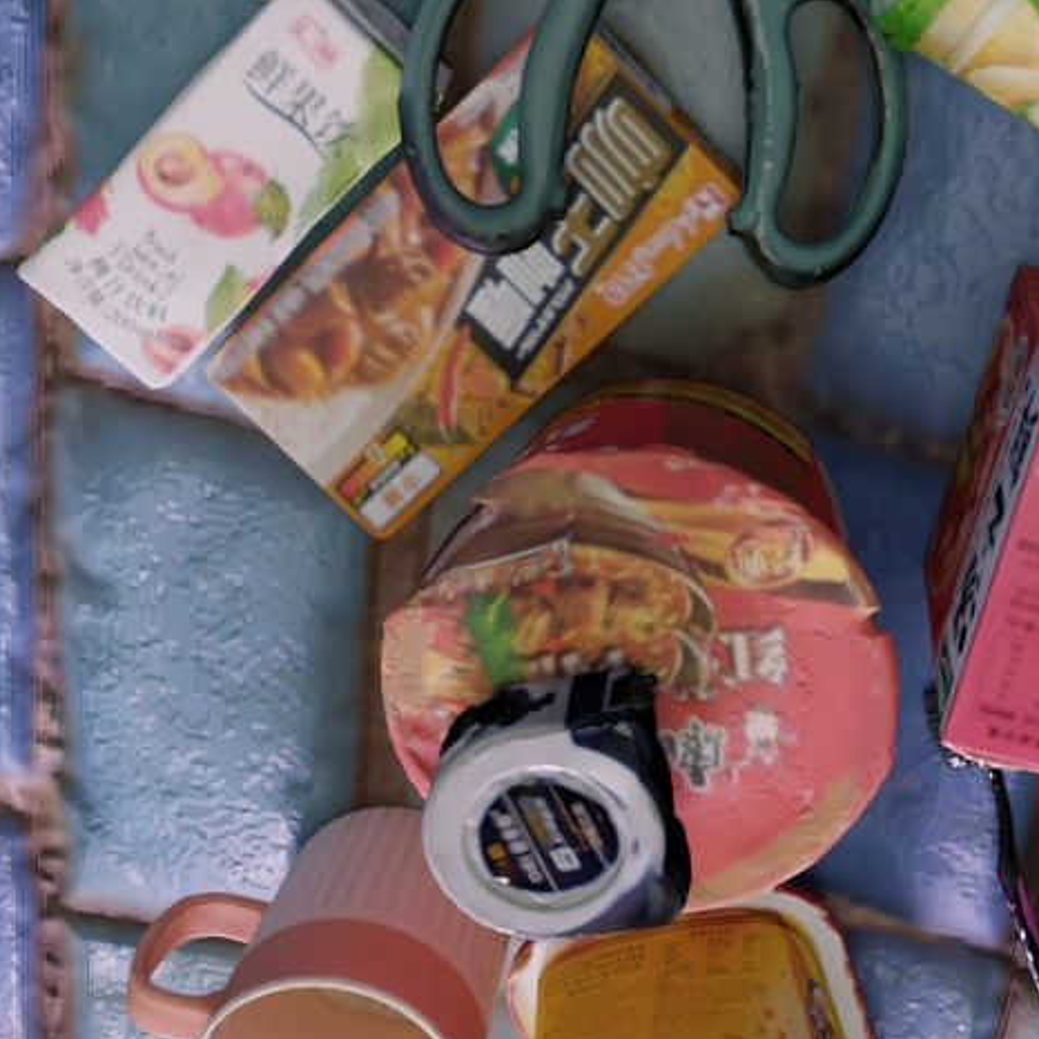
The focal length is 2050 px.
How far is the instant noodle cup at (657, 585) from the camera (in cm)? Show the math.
Opposite edges: (697, 382), (697, 907)
Actual size ≈ 15.0 cm
Size in the image = 907 - 382 = 525 px
Depth = focal length · actual size / size in the image = 2050 · 15.0 / 525 = 58.6 cm
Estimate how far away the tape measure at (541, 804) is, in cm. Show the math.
Opposite edges: (557, 676), (557, 938)
Actual size ≈ 6.8 cm
Size in the image = 938 - 676 = 262 px
Depth = focal length · actual size / size in the image = 2050 · 6.8 / 262 = 53.2 cm
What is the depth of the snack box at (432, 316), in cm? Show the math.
Opposite edges: (286, 455), (668, 97)
Actual size ≈ 15.1 cm
Size in the image = √((668 - 286)² + (455 - 97)²) = 524 px
Depth = focal length · actual size / size in the image = 2050 · 15.1 / 524 = 59.1 cm
